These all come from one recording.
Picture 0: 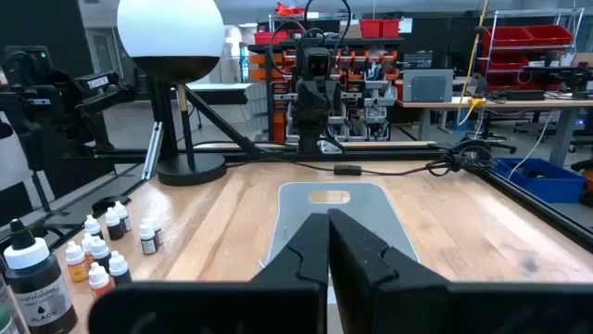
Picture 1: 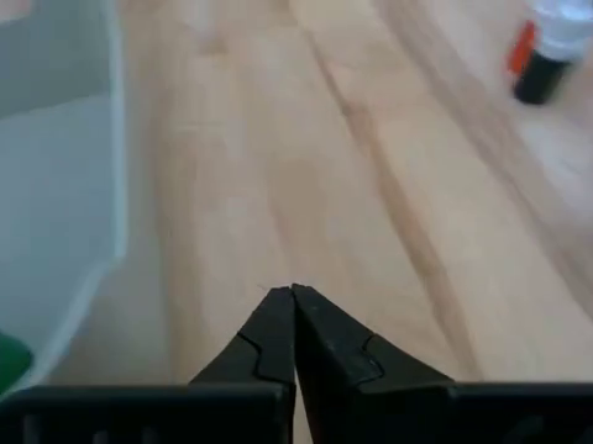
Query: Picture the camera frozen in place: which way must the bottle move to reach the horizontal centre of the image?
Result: left
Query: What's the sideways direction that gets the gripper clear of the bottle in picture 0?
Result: right
